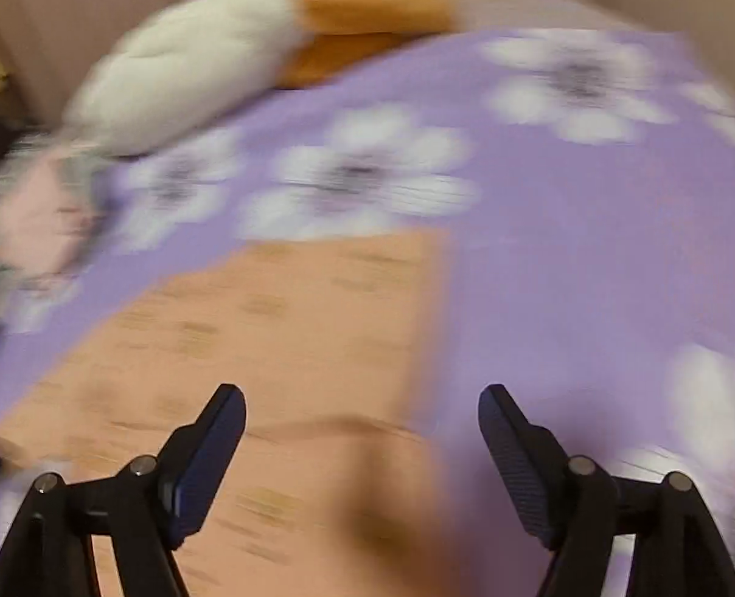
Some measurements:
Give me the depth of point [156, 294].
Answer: Point [156, 294] appears at a camera distance of 402mm.
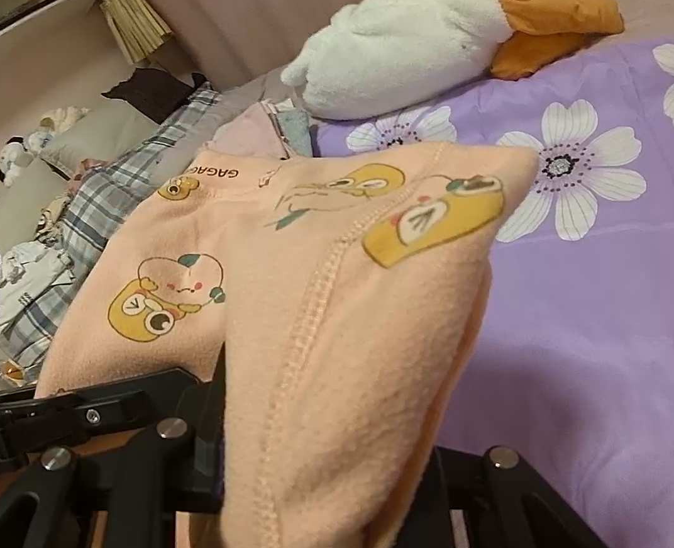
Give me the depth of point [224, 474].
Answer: Point [224, 474] appears at a camera distance of 69mm.
